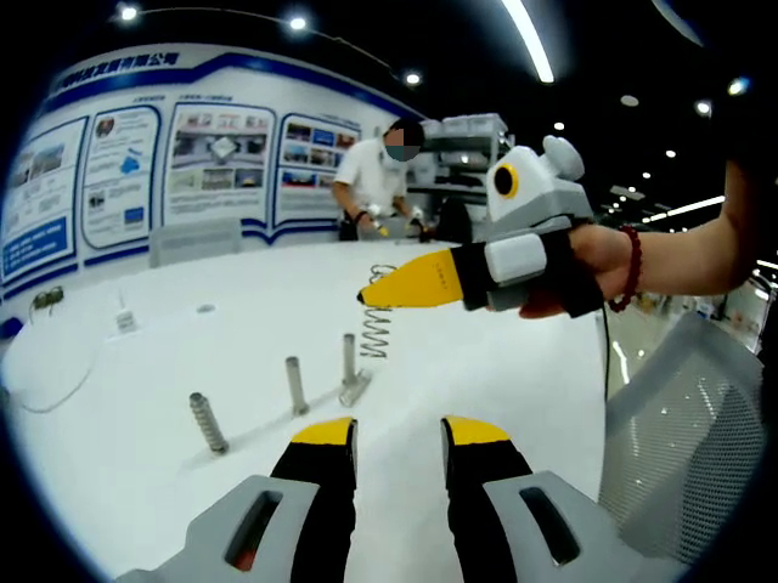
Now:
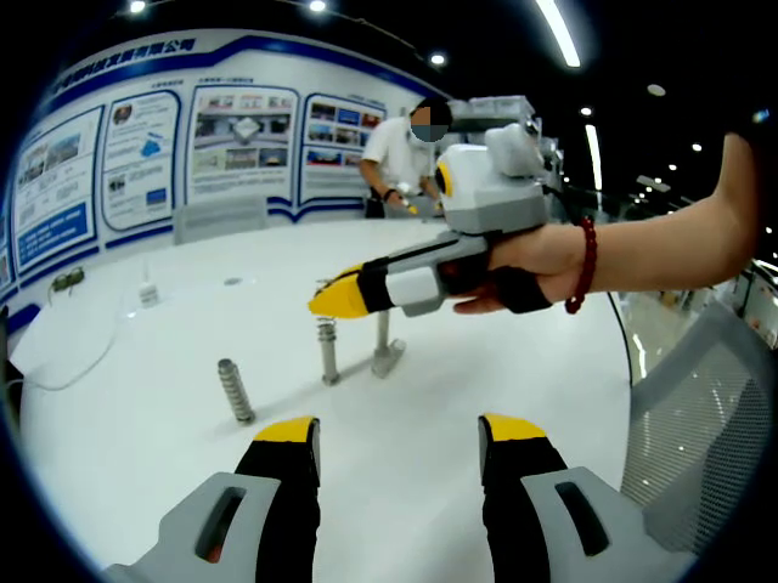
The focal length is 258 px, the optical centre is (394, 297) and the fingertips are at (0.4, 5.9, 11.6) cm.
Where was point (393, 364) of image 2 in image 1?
[359, 393]
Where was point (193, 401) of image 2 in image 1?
[169, 432]
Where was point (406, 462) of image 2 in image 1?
[375, 485]
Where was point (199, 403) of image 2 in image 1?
[175, 434]
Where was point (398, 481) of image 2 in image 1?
[367, 503]
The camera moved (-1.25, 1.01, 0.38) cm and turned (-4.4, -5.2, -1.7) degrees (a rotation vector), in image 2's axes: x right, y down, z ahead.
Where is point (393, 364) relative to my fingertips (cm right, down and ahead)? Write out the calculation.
Same point in image 1: (359, 393)
Lens distortion: too large to triangulate
Depth by eye ≈ 25.5 cm
Right of the camera ≈ -0.1 cm
Down from the camera ≈ 6.8 cm
Offset = (right, down, depth) − fingertips = (-0.1, 6.8, 25.5) − (0.4, 5.9, 11.6) = (-0.5, 0.9, 13.9) cm
Between the fingers? no
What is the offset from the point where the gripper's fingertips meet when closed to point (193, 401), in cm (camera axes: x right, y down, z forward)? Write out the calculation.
Same point in image 1: (169, 432)
Lens distortion: too large to triangulate
Depth by eye ≈ 16.6 cm
Right of the camera ≈ -18.0 cm
Down from the camera ≈ 9.4 cm
Offset = (right, down, depth) − fingertips = (-18.0, 9.4, 16.6) − (0.4, 5.9, 11.6) = (-18.4, 3.5, 5.0) cm
Between the fingers? no
